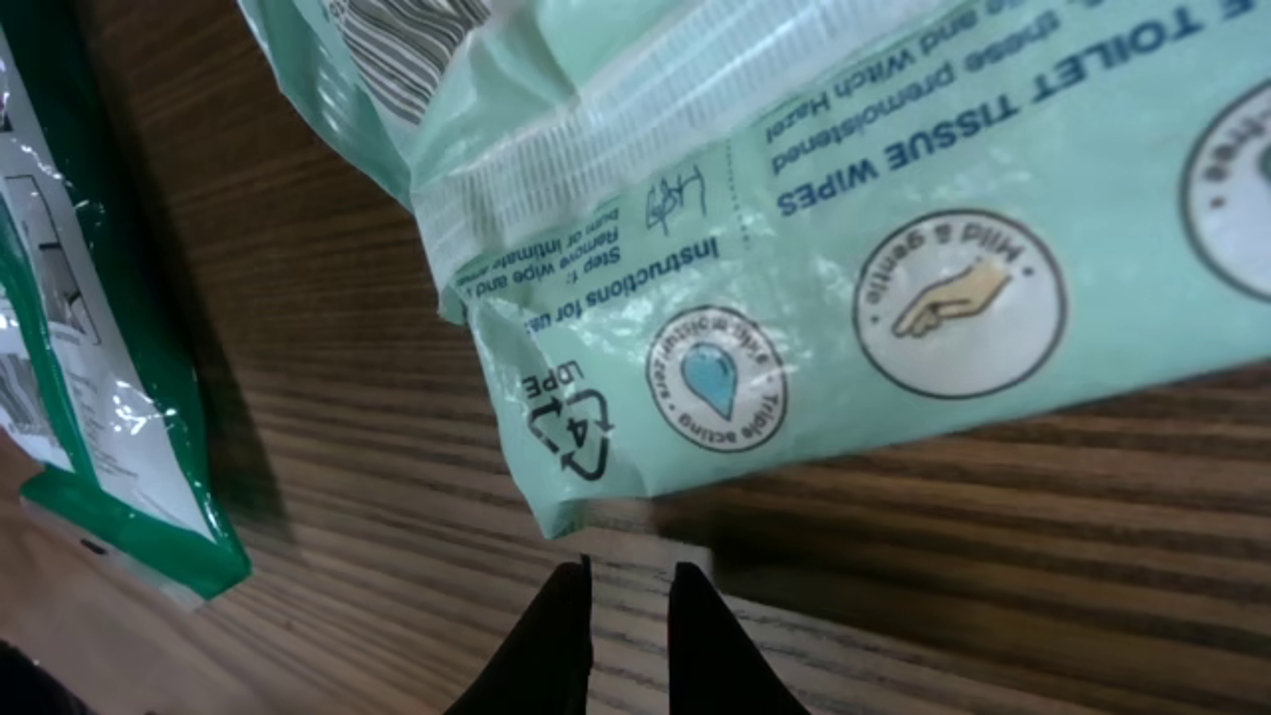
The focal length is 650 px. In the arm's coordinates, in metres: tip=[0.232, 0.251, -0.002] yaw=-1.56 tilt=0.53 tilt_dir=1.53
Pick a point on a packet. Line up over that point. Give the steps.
Packet: at (827, 227)
Where the gripper would land: (663, 549)
Offset right in the image: about 0.026 m
Offset up in the image: about 0.060 m
Image right, in the arm's axes = (cos(yaw), sin(yaw)) = (cos(-1.56), sin(-1.56)) = (0.011, -1.000)
Image up, in the arm's axes = (-sin(yaw), cos(yaw)) = (1.000, 0.011)
Move = offset right * image right + offset up * image up = 0.026 * (0.011, -1.000) + 0.060 * (1.000, 0.011) = (0.060, -0.025) m
Goal = tip + move = (0.232, 0.251) + (0.060, -0.025) = (0.292, 0.226) m
Length of the move = sqrt(0.060^2 + (-0.025)^2) = 0.065 m
Lined up to begin with (within 0.02 m)? 0.065 >= 0.02, so no
